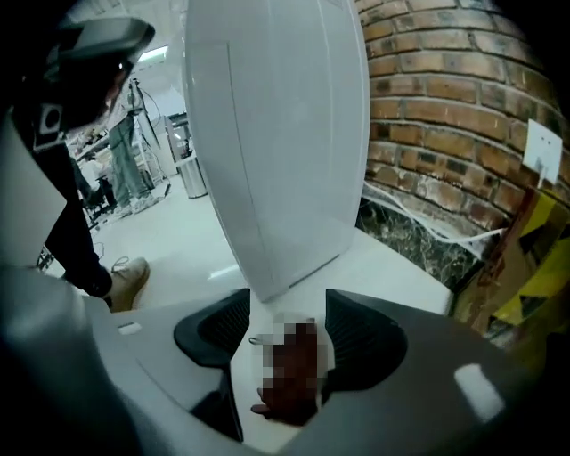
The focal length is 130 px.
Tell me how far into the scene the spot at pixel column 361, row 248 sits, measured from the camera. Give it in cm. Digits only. 36.9
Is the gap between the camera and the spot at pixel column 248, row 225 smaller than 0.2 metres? yes
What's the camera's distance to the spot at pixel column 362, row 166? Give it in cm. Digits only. 22.8
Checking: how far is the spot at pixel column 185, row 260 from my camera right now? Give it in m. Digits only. 0.390
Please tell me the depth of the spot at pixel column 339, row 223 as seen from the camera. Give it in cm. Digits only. 27.4
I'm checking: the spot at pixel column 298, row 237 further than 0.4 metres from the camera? no
